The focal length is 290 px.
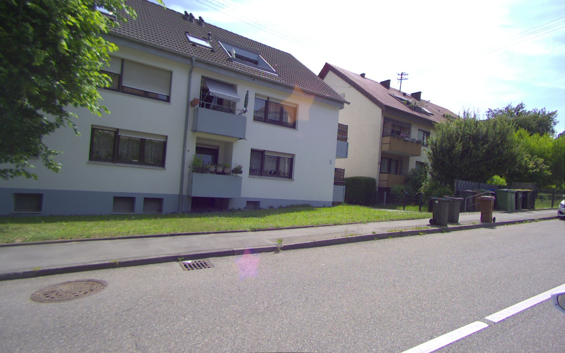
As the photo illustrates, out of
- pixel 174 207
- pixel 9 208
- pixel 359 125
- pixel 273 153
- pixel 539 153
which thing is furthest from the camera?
pixel 539 153

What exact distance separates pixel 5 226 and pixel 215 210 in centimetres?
609

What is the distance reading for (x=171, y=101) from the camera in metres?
12.2

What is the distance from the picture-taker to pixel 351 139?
79.4 feet

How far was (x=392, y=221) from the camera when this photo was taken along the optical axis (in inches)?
355

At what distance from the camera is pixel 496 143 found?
17.7 meters

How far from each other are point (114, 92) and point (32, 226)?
6.90 meters

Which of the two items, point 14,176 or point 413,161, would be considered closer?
point 14,176

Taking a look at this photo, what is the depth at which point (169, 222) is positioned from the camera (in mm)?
7055

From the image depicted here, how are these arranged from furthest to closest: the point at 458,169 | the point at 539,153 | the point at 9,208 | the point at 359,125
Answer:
the point at 539,153 > the point at 359,125 > the point at 458,169 > the point at 9,208

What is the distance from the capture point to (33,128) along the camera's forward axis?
6798 millimetres

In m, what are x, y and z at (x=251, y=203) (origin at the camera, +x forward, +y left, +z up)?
(14.72, 1.69, -1.21)

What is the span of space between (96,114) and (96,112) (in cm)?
9

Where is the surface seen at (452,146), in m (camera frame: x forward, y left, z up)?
(18.04, -10.44, 1.89)

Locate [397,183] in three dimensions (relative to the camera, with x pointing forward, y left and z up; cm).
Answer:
(2065, -803, -35)

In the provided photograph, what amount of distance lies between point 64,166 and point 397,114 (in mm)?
21629

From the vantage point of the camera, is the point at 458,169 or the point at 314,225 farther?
the point at 458,169

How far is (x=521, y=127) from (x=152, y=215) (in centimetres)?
4542

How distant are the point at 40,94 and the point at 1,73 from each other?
3.14 ft

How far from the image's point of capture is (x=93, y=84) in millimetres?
7422

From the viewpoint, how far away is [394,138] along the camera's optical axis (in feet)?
70.7

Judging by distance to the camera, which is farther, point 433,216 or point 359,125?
point 359,125

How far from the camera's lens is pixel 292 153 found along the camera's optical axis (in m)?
15.8
